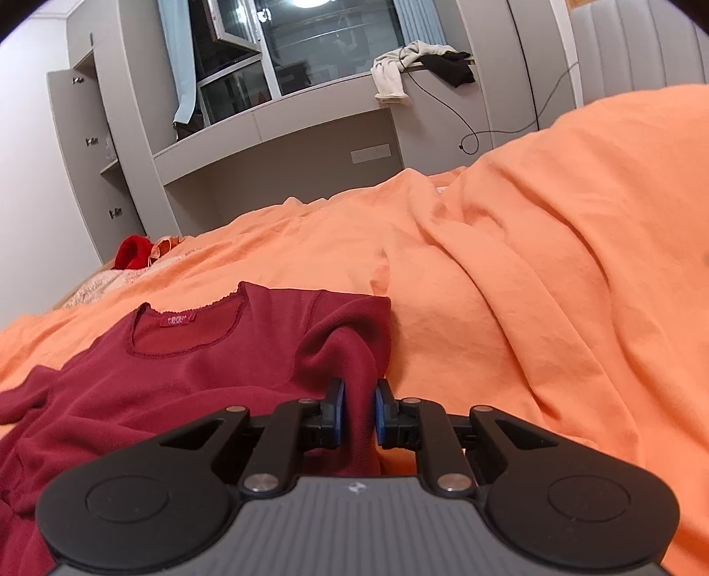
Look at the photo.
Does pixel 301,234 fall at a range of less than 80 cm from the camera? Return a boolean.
true

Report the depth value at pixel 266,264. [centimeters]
42.3 cm

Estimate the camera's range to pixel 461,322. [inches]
7.6 in

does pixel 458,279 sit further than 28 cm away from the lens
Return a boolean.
false

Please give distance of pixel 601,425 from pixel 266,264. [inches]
15.9 in

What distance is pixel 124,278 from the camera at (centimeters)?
86.2 cm

